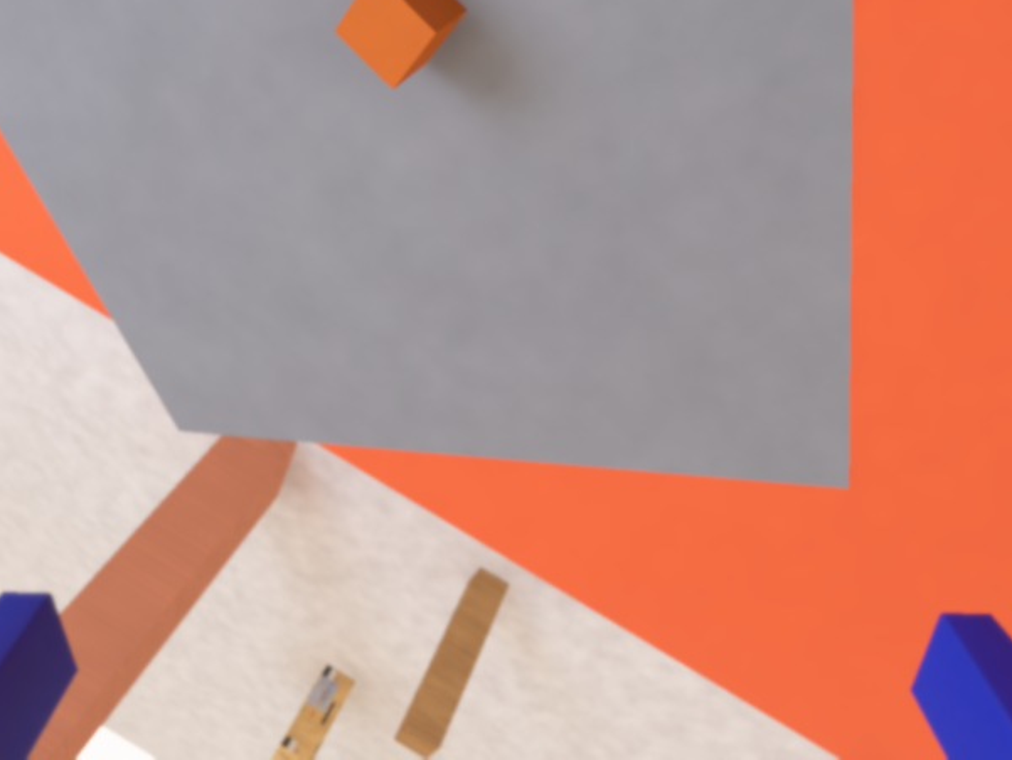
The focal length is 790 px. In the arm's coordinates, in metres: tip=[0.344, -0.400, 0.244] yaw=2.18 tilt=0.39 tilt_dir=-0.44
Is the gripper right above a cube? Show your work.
Cube: pixel (399, 19)
Spot straight below the gripper: (748, 27)
Offset right in the picture: about -0.127 m
Offset up in the picture: about -0.003 m
Picture right, in the arm's axes = (cos(yaw), sin(yaw)) = (cos(2.18), sin(2.18)) = (-0.572, 0.820)
Picture up, in the arm's axes = (-sin(yaw), cos(yaw)) = (-0.820, -0.572)
Move = offset right * picture right + offset up * picture up = -0.127 * (-0.572, 0.820) + (-0.003) * (-0.820, -0.572) = (0.075, -0.102) m
New position = tip + move = (0.344, -0.400) + (0.075, -0.102) = (0.419, -0.502) m
Length of the move = sqrt(0.075^2 + (-0.102)^2) = 0.127 m
Lined up (within 0.02 m)? 0.127 >= 0.02, so no
